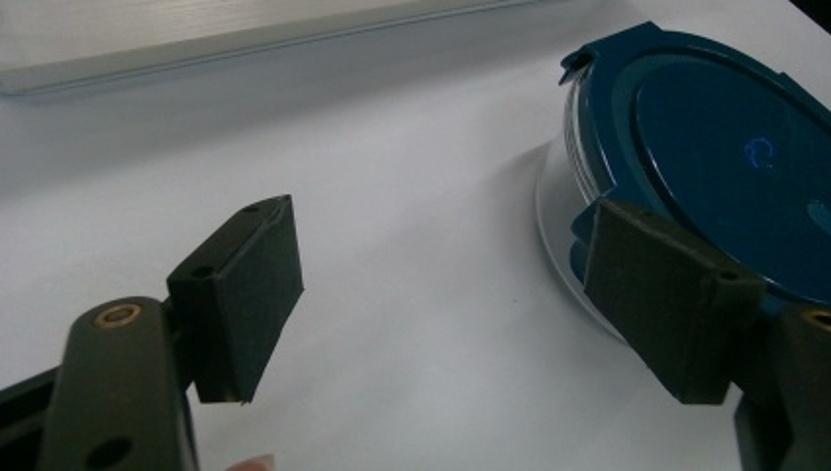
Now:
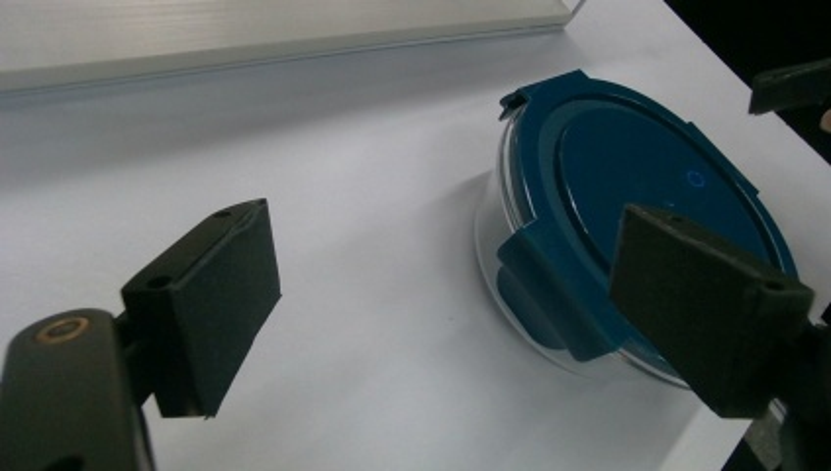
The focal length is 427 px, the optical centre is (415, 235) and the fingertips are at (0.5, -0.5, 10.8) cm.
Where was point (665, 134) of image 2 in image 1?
[754, 87]
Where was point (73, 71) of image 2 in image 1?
[119, 59]
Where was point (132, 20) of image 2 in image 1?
[172, 4]
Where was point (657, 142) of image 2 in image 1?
[747, 96]
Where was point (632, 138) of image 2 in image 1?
[717, 93]
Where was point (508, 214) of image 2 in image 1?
[581, 184]
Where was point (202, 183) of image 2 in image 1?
[248, 168]
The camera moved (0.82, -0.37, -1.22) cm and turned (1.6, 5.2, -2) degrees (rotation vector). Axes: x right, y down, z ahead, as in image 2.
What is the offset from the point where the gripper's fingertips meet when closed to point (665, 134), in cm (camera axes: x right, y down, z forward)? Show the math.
Match in image 1: (754, 87)
Lens distortion: small
Corrected for the turn = (754, 87) rotated by (-1.6, -5.2, 2) degrees = (697, 120)
Parallax in x = 697 - 665 = 32 px
Pixels from centre = 697 - 415 = 282 px
Depth = (focal length * move right - pixels from centre * move ahead) / parallax = (427 * 0.82 - 282 * (-1.22)) / 32 = (350.14 - (-344.04)) / 32 = 694.18 / 32 = 21.7 cm
Right of the camera = (x - centre x) * depth / focal length = (665 - 415) * 21.7 / 427 = 12.7 cm
Down from the camera = (y - centre y) * depth / focal length = (134 - 235) * 21.7 / 427 = -5.1 cm
Offset = (right, down, depth) - fingertips = (12.7, -5.1, 21.7) - (0.5, -0.5, 10.8) = (12.2, -4.6, 10.9) cm
Is that point where the fingertips would close? no
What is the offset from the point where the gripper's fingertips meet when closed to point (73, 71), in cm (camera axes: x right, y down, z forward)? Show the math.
Match in image 1: (119, 59)
Lens distortion: small
Corrected for the turn = (119, 59) rotated by (-1.6, -5.2, 2) degrees = (68, 50)
Parallax in y = 50 - 71 = -21 px
Pixels from centre = 50 - 235 = -185 px
Depth = (focal length * move down - pixels from centre * move ahead) / parallax = (427 * (-0.37) - (-185) * (-1.22)) / (-21) = (-157.99 - 225.7) / (-21) = -383.69 / (-21) = 18.3 cm
Right of the camera ~ -14.8 cm
Down from the camera ~ -7.1 cm
Offset = (right, down, depth) - fingertips = (-14.8, -7.1, 18.3) - (0.5, -0.5, 10.8) = (-15.3, -6.6, 7.5) cm
Is that point where the fingertips would close? no
